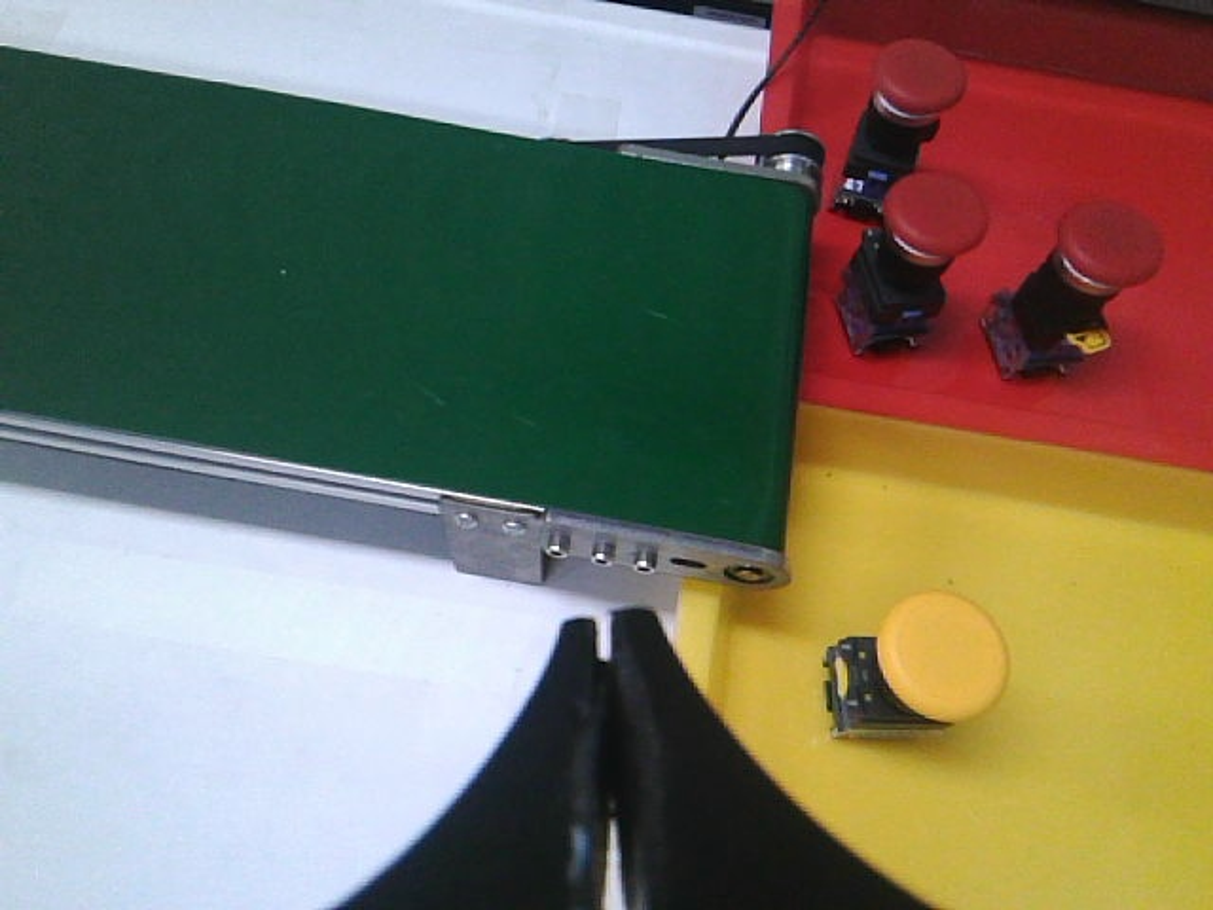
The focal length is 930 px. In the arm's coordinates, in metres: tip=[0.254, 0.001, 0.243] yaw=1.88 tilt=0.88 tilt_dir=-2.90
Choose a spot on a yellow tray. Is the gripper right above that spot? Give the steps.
Yellow tray: pixel (1102, 531)
Spot straight below the gripper: (575, 867)
Gap right in the picture ≈ 0.209 m
Gap up in the picture ≈ 0.119 m
Picture right, in the arm's axes = (cos(yaw), sin(yaw)) = (cos(1.88), sin(1.88)) = (-0.304, 0.953)
Picture up, in the arm's axes = (-sin(yaw), cos(yaw)) = (-0.953, -0.304)
Move = gap right · picture right + gap up · picture up = 0.209 · (-0.304, 0.953) + 0.119 · (-0.953, -0.304) = (-0.177, 0.163) m
Goal = tip + move = (0.254, 0.001) + (-0.177, 0.163) = (0.077, 0.164) m
Length of the move = √((-0.177)² + 0.163²) = 0.241 m
Lined up (within 0.02 m)? 0.241 ≥ 0.02, so no
